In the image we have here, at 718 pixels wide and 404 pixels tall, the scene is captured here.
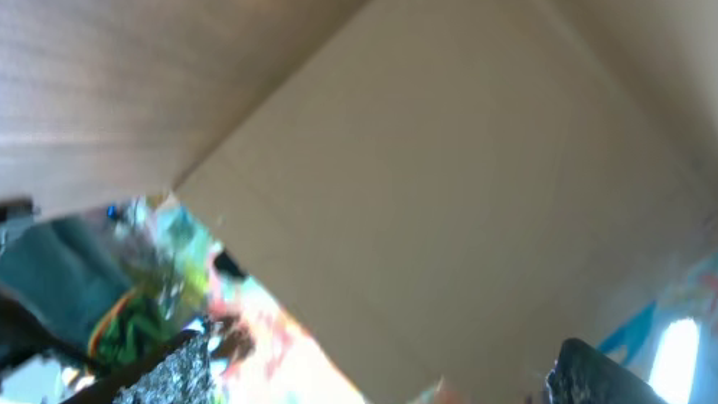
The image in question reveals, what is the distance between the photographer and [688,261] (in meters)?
0.840

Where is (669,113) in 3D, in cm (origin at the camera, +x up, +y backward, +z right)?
(15.1, -75.6, 52.9)

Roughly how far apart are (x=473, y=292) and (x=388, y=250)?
186 mm

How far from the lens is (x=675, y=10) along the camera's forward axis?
1.817ft

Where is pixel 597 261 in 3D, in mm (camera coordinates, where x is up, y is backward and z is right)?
(-114, -864, 455)

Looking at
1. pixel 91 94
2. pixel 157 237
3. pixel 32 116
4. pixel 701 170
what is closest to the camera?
pixel 32 116

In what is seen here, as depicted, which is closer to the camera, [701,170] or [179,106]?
[179,106]

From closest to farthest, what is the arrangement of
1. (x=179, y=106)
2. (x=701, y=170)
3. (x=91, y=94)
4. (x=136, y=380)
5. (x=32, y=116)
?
(x=136, y=380) → (x=32, y=116) → (x=91, y=94) → (x=179, y=106) → (x=701, y=170)

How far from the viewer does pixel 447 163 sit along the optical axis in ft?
2.850

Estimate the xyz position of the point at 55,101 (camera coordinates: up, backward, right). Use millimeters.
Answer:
(93, -447, -281)

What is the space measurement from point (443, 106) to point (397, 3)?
203mm

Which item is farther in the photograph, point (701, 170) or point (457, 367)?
point (457, 367)

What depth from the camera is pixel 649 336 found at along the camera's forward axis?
223.9 centimetres

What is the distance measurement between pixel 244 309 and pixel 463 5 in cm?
213.9

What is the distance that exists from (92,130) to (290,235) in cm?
46.1

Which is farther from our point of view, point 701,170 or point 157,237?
point 157,237

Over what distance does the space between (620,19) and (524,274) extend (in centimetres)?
47.5

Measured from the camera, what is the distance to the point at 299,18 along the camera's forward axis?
27.01 inches

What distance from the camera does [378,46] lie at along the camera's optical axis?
0.852m

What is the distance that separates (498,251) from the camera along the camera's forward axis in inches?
34.90

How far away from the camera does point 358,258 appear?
93.0cm

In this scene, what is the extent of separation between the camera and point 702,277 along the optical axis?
2171 mm

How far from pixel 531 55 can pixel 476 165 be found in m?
0.219
